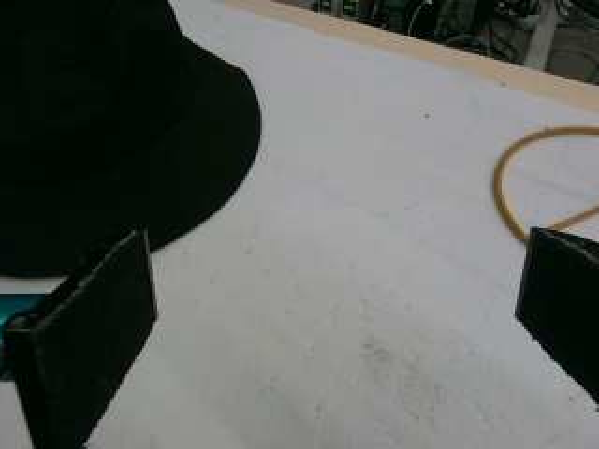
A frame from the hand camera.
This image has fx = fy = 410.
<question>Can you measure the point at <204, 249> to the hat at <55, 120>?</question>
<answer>Measured in 3D, the distance from the point at <204, 249> to the hat at <55, 120> is 12.3 cm.</answer>
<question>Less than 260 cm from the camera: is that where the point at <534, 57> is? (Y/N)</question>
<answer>Y</answer>
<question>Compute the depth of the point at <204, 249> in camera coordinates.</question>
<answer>The camera depth at the point at <204, 249> is 28.2 cm.</answer>
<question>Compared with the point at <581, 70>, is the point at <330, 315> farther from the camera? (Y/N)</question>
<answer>N</answer>
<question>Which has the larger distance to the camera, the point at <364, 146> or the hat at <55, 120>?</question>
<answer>Comparing the hat at <55, 120> and the point at <364, 146>, the more distant object is the point at <364, 146>.</answer>
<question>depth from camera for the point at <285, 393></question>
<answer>In this image, the depth of the point at <285, 393> is roughly 21.9 cm.</answer>
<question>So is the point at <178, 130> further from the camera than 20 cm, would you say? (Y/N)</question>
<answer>Y</answer>
